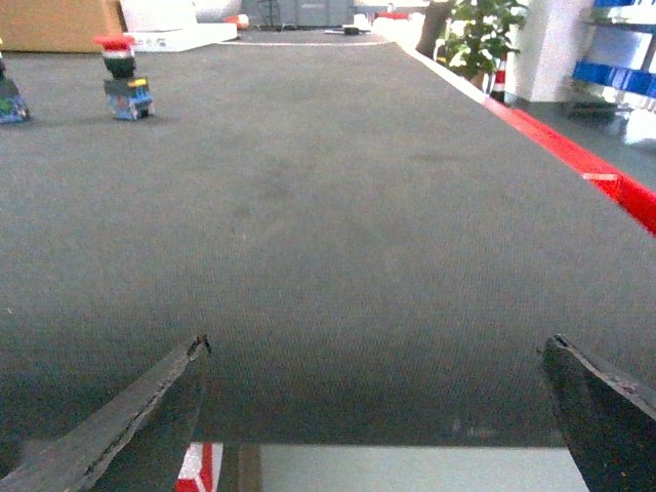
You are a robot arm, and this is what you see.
**Question:** So how far away from us is the point at (494, 240) in this picture? A rough figure will do.
**Answer:** about 23 centimeters

**Question:** Say how much deeper the point at (527, 117) sits than the point at (64, 463). A rough figure will do.
**Answer:** about 41 centimeters

**Question:** Order the point at (202, 33) and the point at (373, 247) by distance to the camera: which is closest?
**Answer:** the point at (373, 247)

**Question:** Find the depth of the point at (158, 303). A rough figure will do.
**Answer:** about 19 centimeters

